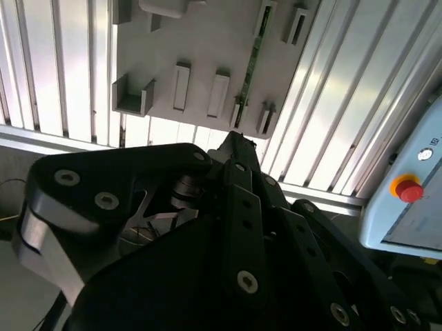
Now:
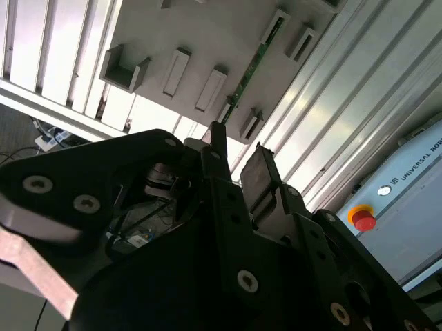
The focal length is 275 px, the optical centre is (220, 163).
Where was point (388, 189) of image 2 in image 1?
[429, 152]
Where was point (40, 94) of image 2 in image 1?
[68, 137]
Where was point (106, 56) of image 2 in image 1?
[113, 88]
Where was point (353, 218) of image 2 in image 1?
[397, 190]
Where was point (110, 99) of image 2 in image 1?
[128, 126]
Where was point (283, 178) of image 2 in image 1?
[313, 164]
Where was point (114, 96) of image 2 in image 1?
[131, 123]
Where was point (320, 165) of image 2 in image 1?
[349, 142]
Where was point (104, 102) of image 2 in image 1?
[124, 130]
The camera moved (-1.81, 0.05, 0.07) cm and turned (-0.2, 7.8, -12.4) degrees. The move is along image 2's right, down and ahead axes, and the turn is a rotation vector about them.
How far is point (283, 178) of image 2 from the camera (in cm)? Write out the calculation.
Same point in image 1: (313, 164)
Lens distortion: small
Corrected for the turn = (313, 164) rotated by (0.2, -7.8, 12.4) degrees = (271, 178)
Disparity in x = 271 - 283 = -12 px
Pixels from centre = 271 - 220 = 51 px
Depth = (focal length × move right - pixels from centre × move ahead) / disparity = (275 × (-1.81) - 51 × 0.07) / (-12) = (-497.75 - 3.57) / (-12) = -501.32 / (-12) = 41.8 cm
